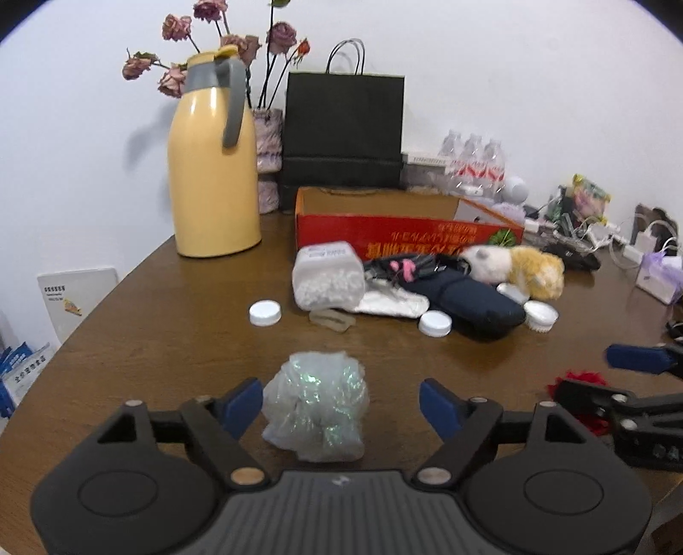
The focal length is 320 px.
camera-to-pixel (216, 198) distance = 38.8 centimetres.
the white container @ (329, 280) depth estimate = 28.3 centimetres.
farther from camera (pixel (509, 357) vs pixel (432, 464)) = Pixel (509, 357).
can see the red cardboard box = Yes.
